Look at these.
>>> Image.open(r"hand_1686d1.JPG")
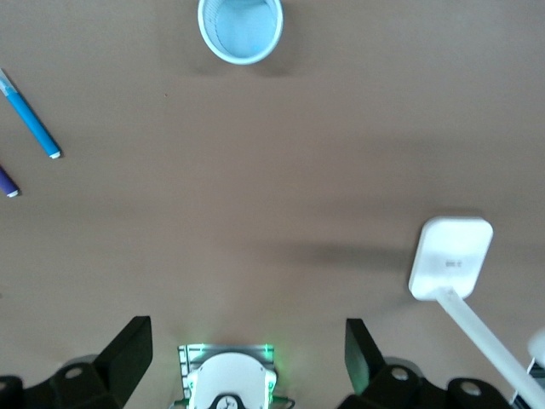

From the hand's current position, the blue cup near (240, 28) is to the left.
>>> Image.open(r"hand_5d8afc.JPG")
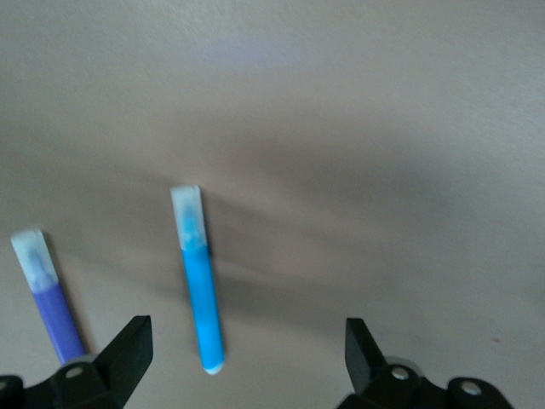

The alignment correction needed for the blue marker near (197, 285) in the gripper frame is 36 millimetres to the left and 7 millimetres up.
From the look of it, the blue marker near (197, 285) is 200 millimetres from the camera.
